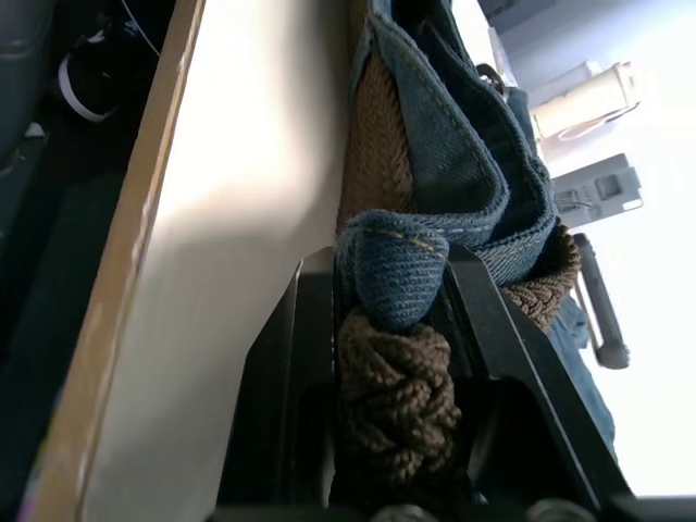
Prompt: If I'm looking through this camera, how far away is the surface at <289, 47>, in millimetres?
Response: 182 mm

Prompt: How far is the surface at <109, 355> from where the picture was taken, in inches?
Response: 3.6 in

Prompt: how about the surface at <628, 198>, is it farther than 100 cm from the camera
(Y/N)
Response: N

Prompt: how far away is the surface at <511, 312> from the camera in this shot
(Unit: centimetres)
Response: 6.5 cm

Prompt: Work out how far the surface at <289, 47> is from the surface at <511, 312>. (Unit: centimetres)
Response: 15.9 cm

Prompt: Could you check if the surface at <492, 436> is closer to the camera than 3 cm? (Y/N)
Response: N

